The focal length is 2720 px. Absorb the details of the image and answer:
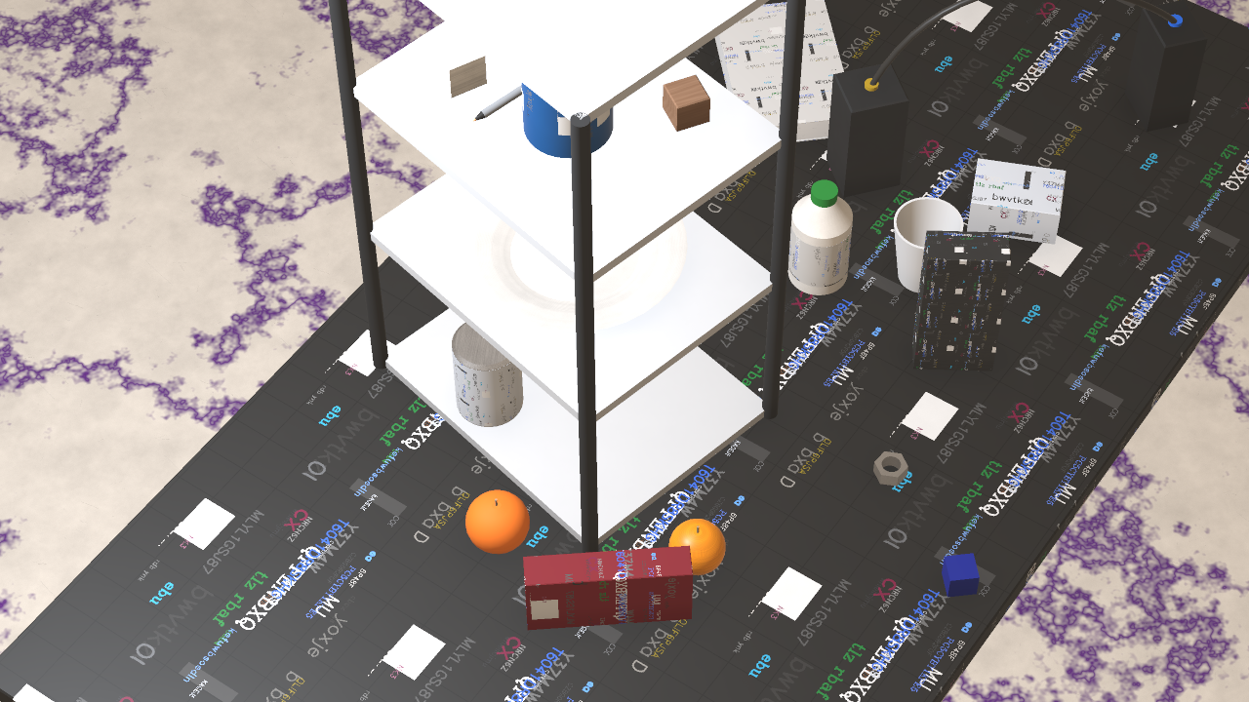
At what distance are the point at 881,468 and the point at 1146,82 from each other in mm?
635

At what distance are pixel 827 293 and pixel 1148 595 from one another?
2.908 ft

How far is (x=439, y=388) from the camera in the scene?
3020 millimetres

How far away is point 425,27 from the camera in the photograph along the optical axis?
4419 mm

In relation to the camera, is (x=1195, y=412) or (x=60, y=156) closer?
(x=1195, y=412)

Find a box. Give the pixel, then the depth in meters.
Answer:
(1017, 200), 3.134 meters

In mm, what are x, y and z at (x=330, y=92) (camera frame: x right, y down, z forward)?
(-469, -413, 4331)

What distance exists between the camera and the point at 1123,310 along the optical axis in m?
3.10

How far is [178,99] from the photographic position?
4.32 meters

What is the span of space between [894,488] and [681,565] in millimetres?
294

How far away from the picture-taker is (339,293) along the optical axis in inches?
160.39

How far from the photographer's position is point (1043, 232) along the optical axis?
3149 mm

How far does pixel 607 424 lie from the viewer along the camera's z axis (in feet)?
9.80

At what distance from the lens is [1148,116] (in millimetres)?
3250

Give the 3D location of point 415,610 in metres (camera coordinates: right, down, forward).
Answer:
(-0.220, 0.273, 2.854)

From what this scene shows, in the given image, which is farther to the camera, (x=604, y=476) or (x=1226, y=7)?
(x=1226, y=7)

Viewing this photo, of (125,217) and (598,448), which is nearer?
(598,448)

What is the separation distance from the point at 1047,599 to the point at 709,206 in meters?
0.88
